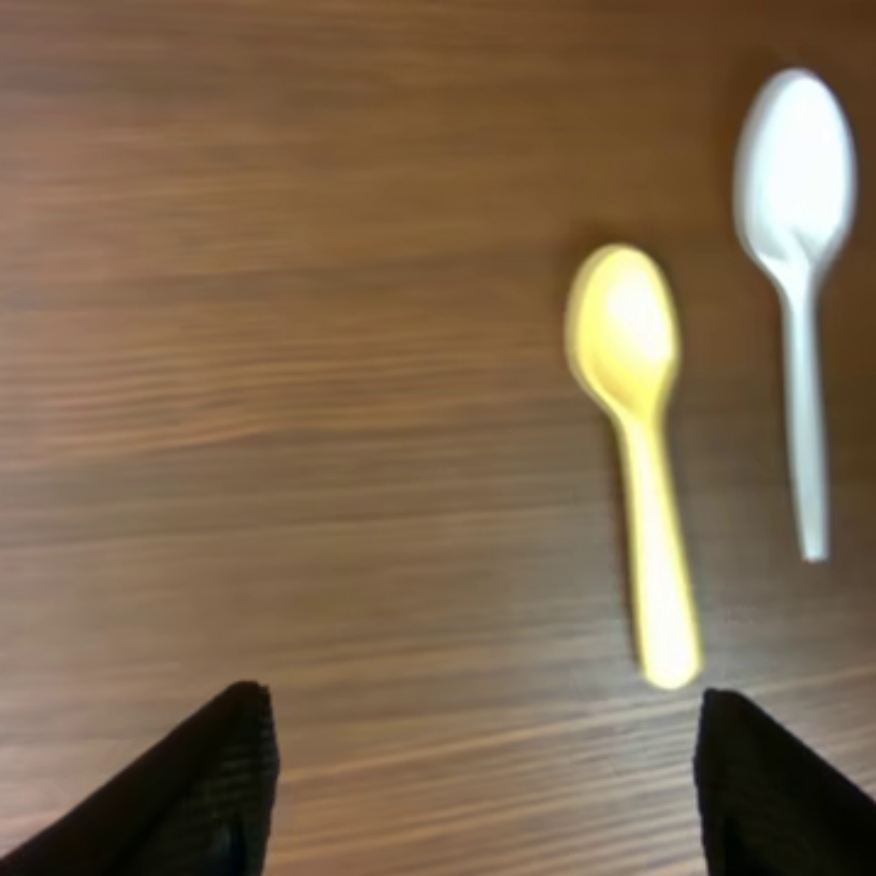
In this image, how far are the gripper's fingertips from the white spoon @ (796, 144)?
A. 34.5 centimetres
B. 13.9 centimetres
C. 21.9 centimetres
C
